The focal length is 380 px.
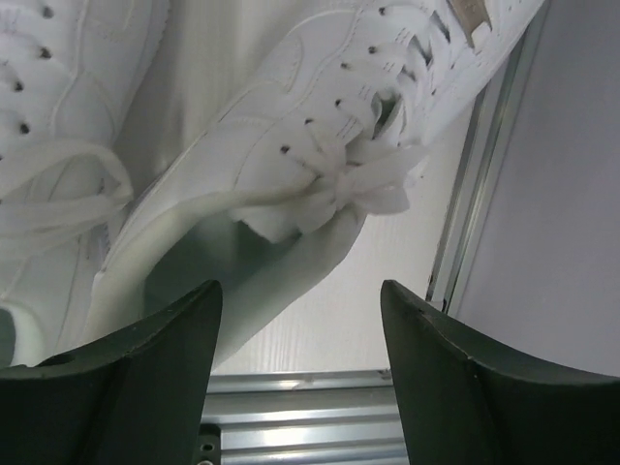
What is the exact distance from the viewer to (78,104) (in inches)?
5.25

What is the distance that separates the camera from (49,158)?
0.120 m

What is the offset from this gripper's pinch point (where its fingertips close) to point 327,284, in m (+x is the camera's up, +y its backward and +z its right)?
(-0.014, -0.118, 0.016)

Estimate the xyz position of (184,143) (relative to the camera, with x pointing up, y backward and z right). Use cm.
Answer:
(5.2, -21.2, -7.0)

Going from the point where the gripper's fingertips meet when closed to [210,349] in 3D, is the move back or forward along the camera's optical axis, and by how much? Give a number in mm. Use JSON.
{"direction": "back", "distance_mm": 22}

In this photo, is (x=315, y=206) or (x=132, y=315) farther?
(x=132, y=315)

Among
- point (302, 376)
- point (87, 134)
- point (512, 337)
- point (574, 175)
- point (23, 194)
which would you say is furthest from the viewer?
point (302, 376)

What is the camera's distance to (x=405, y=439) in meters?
0.111

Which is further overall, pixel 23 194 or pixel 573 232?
pixel 573 232

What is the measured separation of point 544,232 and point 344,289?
136mm

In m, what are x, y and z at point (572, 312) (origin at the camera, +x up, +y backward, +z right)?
(-0.045, -0.223, 0.155)

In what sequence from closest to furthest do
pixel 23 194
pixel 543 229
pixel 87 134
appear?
pixel 23 194 → pixel 87 134 → pixel 543 229

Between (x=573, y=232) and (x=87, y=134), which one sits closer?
(x=87, y=134)

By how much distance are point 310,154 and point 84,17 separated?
0.091 metres

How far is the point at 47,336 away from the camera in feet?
0.501

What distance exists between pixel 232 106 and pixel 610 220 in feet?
0.663

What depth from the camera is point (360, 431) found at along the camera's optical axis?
0.332m

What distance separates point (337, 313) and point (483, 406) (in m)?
0.218

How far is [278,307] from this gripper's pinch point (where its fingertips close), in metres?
0.018

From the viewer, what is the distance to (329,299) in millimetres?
272

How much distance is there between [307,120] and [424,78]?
0.165 ft

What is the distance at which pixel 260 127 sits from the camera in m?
0.127

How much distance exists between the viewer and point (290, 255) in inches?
6.01

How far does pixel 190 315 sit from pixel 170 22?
6.15 inches

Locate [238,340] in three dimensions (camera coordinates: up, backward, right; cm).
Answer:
(-4.6, -16.7, -3.1)

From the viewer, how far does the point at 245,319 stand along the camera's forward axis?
16.2 centimetres

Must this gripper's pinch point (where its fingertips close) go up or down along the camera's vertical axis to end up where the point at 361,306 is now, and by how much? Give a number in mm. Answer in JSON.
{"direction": "down", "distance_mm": 32}
